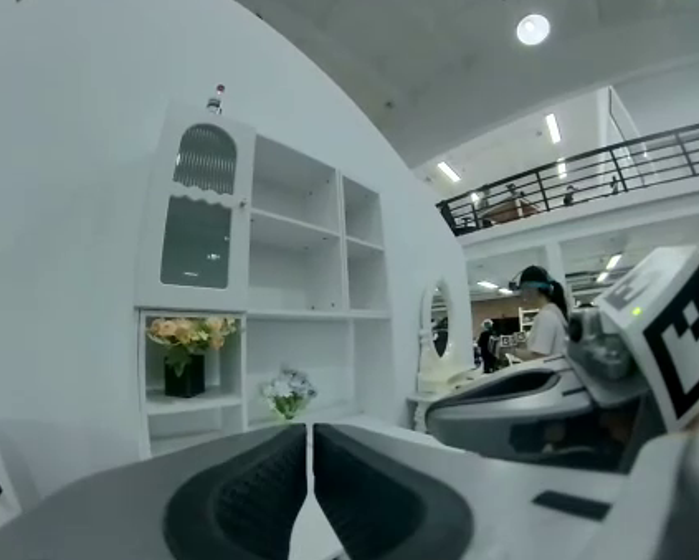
Say the depth of pixel (430, 250). Report lengths in cm. Return JSON.
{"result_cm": 214}

Let me know the depth of pixel (415, 137). Report lengths in cm. Return JSON.
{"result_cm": 514}

What's nearer the camera in this picture, pixel (332, 144) or pixel (410, 271)? Return JSON.
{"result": "pixel (332, 144)"}

